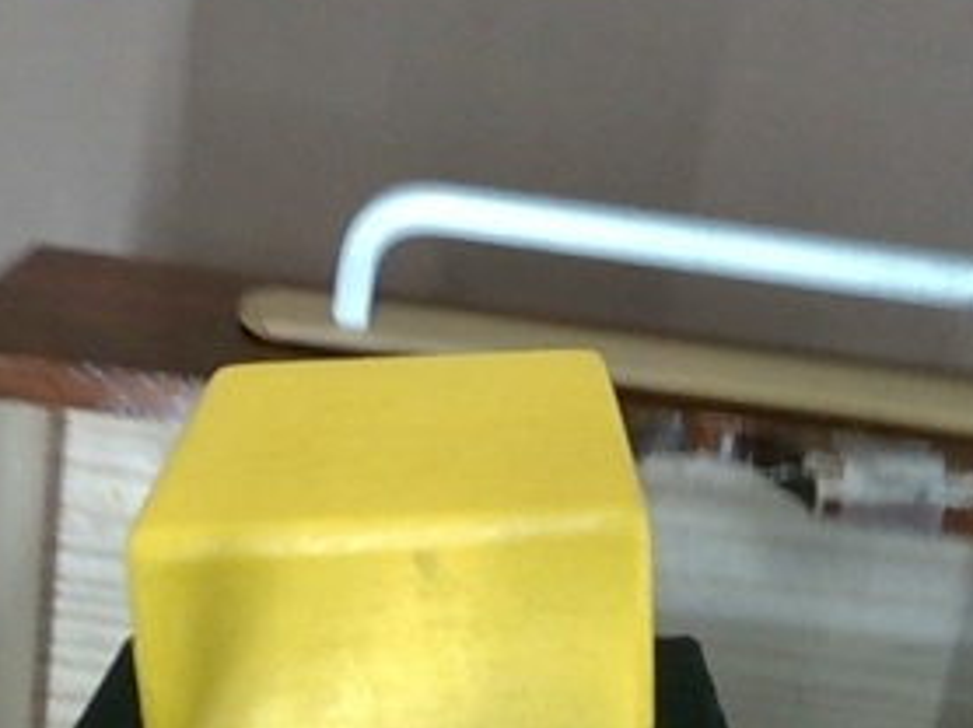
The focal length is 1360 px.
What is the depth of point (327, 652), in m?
0.12
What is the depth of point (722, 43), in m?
0.42
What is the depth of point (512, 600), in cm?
12.3
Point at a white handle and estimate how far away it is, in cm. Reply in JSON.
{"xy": [418, 208], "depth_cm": 28.2}
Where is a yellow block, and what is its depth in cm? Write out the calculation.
Pixel: (390, 551)
Edge pixels: (141, 670), (648, 651)
Apparent size = √((648 − 141)² + (670 − 651)²) = 507 px
Real size ≈ 4.7 cm
Distance = focal length × real size ÷ apparent size = 1360 × 4.7 ÷ 507 = 12.6 cm
